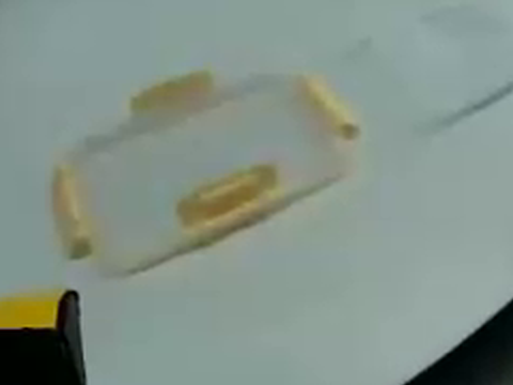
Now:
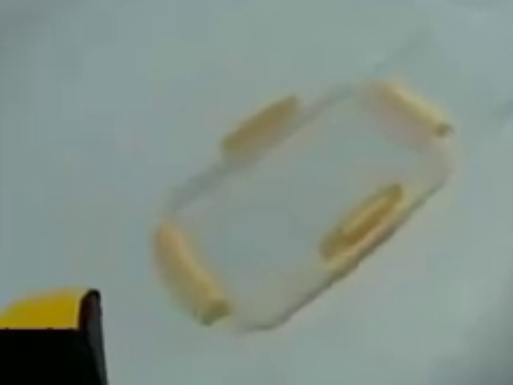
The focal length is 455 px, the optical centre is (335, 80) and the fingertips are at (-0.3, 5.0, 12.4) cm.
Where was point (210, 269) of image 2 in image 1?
[86, 211]
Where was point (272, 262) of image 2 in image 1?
[144, 217]
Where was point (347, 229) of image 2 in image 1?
[205, 198]
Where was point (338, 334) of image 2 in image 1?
[182, 297]
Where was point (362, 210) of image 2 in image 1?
[226, 183]
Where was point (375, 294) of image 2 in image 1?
[229, 268]
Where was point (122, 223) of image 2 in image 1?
[35, 161]
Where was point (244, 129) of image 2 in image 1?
[152, 92]
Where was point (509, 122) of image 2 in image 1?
[429, 138]
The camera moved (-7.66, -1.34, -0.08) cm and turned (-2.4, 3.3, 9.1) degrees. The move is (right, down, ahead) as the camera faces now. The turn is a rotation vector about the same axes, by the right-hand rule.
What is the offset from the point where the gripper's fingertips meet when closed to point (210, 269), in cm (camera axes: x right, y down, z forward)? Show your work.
In image 1: (86, 211)
Lens distortion: too large to triangulate
Estimated depth: about 24.2 cm
Right of the camera: about -7.3 cm
Down from the camera: about 11.0 cm
From the fingertips = (right, down, depth) - fingertips = (-7.3, 11.0, 24.2) - (-0.3, 5.0, 12.4) = (-7.0, 6.0, 11.8) cm
Between the fingers? no
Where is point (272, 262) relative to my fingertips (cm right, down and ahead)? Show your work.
In image 1: (144, 217)
Lens distortion: too large to triangulate
Estimated depth: about 24.5 cm
Right of the camera: about -3.6 cm
Down from the camera: about 10.4 cm
From the fingertips = (right, down, depth) - fingertips = (-3.6, 10.4, 24.5) - (-0.3, 5.0, 12.4) = (-3.3, 5.4, 12.1) cm
Between the fingers? no
